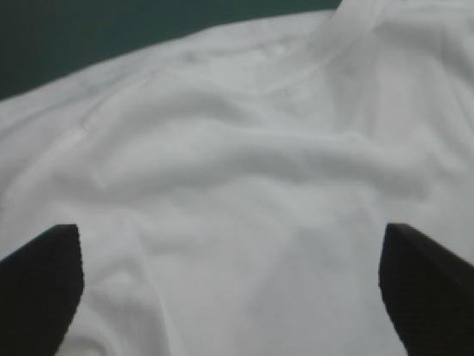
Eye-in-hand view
Question: The collar at 327,43: how far in front of the fingers, along the direction the hand points? Answer in cm. Reply in plain English.
Answer: The collar at 327,43: 22 cm.

Question: If I wanted my jaws lined up with the collar at 327,43, how far would I slide sideways? Answer in cm. Reply in plain English.
Answer: 7 cm to the right.

Question: In the gripper frame, where vertically is the collar at 327,43 compared with the gripper's line of pointing? Answer in cm. Reply in plain English.
Answer: A correction of 3 cm up.

